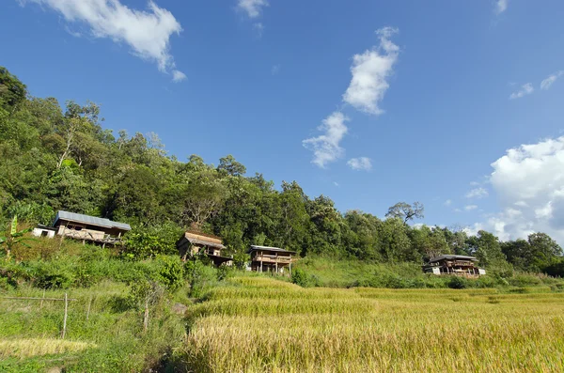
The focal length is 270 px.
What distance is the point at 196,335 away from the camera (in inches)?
235

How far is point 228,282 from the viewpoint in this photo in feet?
77.6

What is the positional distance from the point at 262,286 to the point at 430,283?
85.4 ft

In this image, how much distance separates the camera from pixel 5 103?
4912 centimetres

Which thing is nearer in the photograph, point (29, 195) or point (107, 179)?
point (29, 195)

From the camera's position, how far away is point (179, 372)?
7133 mm

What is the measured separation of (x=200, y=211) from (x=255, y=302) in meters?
35.0

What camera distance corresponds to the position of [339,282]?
120 feet

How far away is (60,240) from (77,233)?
7317 mm

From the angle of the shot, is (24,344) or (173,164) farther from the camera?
(173,164)

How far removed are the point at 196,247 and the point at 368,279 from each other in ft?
77.5

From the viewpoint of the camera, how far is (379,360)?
517 cm

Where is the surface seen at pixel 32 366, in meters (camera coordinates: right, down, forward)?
(-6.26, 4.53, 6.73)

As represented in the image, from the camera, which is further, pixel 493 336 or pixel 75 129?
pixel 75 129

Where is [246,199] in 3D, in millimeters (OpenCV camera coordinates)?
(-6689, 2497, 50906)

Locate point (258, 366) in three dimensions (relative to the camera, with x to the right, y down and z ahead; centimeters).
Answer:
(-41, 324, 482)

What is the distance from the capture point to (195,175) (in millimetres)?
51875

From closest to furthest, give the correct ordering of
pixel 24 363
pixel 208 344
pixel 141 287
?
pixel 208 344 → pixel 24 363 → pixel 141 287

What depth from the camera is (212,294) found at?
54.6 ft

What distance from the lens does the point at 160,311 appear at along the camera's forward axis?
13.0m

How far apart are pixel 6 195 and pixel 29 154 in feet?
33.1

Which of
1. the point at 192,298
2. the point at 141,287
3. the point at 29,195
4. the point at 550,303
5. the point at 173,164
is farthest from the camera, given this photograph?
the point at 173,164

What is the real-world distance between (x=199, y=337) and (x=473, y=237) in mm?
90150
